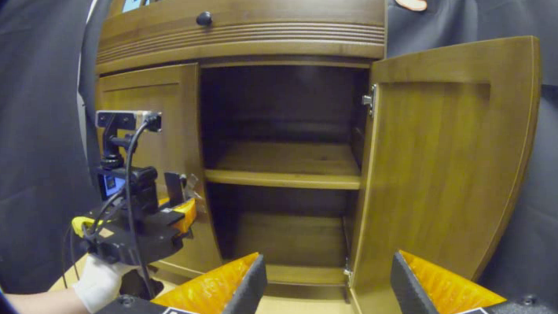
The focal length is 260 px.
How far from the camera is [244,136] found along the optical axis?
2.100 ft

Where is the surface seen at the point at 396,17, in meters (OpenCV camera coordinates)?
(0.335, -0.494, 0.598)

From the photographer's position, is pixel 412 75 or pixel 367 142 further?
pixel 367 142

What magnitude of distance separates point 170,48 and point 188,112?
0.404 ft

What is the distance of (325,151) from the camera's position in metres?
0.516

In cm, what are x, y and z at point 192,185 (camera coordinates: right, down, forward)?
(-13.2, 4.7, 36.3)

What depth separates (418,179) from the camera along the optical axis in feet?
0.617

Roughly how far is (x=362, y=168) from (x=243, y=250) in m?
0.381

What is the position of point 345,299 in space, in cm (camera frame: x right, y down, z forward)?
(13.2, 36.2, 46.4)

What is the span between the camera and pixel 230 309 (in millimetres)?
87

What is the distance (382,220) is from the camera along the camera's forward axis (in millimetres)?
271

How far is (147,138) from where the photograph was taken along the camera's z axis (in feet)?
1.144

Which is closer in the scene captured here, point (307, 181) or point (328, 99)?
point (307, 181)

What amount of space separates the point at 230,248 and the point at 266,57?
1.586 feet

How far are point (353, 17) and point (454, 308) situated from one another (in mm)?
340

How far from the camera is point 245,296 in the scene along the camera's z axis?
0.104 metres

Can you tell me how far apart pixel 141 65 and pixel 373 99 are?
357 millimetres

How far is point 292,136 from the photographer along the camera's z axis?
0.623 meters

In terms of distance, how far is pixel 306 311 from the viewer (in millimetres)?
444

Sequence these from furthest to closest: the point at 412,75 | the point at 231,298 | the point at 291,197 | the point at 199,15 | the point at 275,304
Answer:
the point at 291,197
the point at 275,304
the point at 199,15
the point at 412,75
the point at 231,298

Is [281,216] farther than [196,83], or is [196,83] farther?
[281,216]

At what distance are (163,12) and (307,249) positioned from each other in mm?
619

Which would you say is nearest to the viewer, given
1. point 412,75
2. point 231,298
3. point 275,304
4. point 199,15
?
point 231,298
